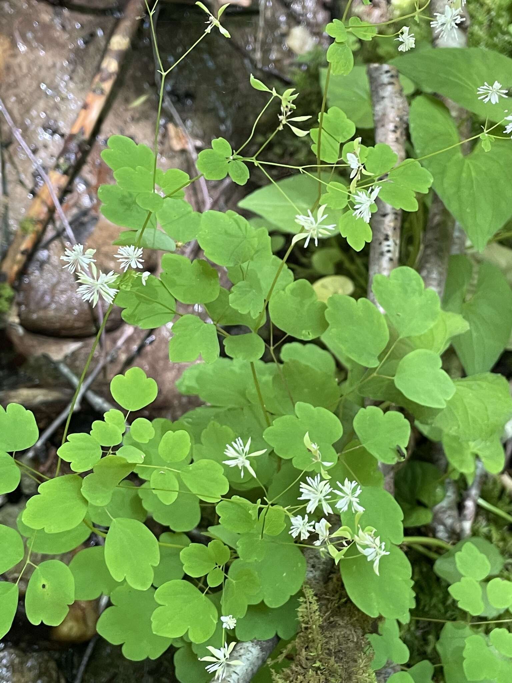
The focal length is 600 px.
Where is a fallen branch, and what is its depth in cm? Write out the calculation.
Pixel: (388, 214)
Opposite edges: (384, 488), (388, 67)
Span in pixels = √((388 - 384)² + (488 - 67)²) = 421 px
Actual span ≈ 30.1 cm
Distance = focal length × actual span / span in pixels = 600 × 30.1 / 421 = 42.9 cm
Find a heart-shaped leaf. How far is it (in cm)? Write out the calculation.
Pixel: (424, 379)
Opposite edges: (403, 357), (446, 404)
Span in pixels = √((446 - 403)² + (404 - 357)²) = 64 px
Actual span ≈ 3.3 cm
Distance = focal length × actual span / span in pixels = 600 × 3.3 / 64 = 30.9 cm
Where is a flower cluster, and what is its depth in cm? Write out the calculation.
Pixel: (343, 505)
Opposite edges: (300, 487), (381, 557)
Span in pixels = √((381 - 300)² + (557 - 487)²) = 107 px
Actual span ≈ 4.7 cm
Distance = focal length × actual span / span in pixels = 600 × 4.7 / 107 = 26.4 cm
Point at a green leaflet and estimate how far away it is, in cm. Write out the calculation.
Pixel: (380, 587)
Opposite edges: (340, 561), (414, 604)
Span in pixels = √((414 - 340)² + (604 - 561)²) = 86 px
Actual span ≈ 4.1 cm
Distance = focal length × actual span / span in pixels = 600 × 4.1 / 86 = 28.6 cm
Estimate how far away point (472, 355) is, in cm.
42.7
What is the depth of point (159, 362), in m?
0.52
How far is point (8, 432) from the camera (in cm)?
26.7
